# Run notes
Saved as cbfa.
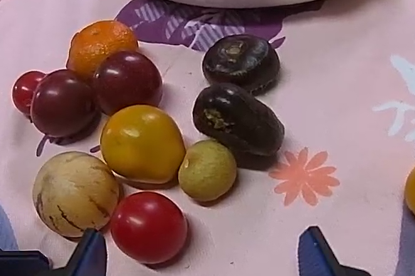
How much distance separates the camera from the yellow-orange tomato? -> 17.2 cm.
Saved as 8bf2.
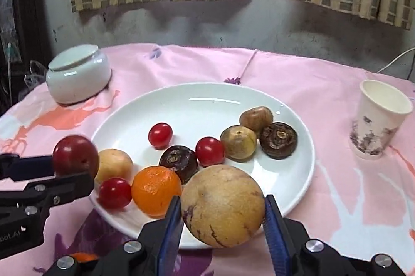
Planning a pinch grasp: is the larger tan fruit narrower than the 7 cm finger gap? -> Yes.
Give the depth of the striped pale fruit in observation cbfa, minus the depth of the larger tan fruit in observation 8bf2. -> 5.5 cm.
